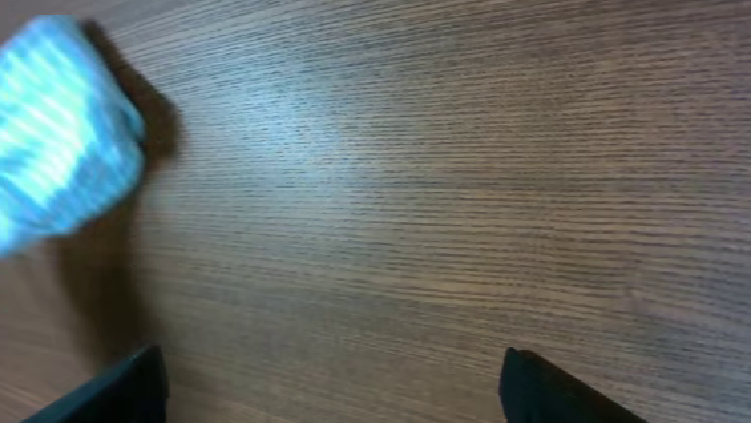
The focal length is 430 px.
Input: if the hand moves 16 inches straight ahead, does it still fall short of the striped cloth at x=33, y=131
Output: no
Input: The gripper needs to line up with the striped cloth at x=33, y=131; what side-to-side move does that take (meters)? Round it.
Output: left 0.18 meters
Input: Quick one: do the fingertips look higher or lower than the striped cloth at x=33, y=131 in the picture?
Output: lower
